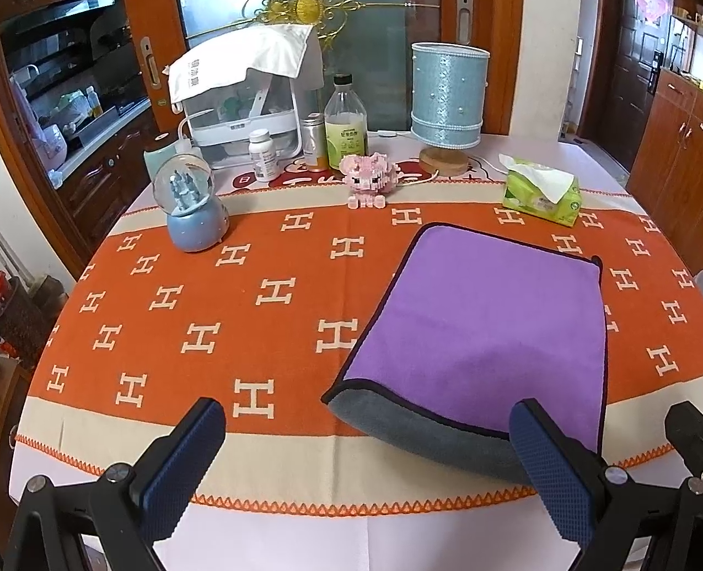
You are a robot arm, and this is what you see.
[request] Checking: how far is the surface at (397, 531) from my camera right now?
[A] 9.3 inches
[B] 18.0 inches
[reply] [A]
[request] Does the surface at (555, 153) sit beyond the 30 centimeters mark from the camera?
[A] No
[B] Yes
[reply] [B]
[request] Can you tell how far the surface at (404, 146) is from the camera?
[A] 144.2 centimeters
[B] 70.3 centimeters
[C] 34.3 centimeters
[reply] [B]
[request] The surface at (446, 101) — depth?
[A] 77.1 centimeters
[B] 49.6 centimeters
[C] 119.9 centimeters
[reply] [B]
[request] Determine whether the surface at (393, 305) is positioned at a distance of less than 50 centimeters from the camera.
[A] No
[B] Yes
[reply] [B]
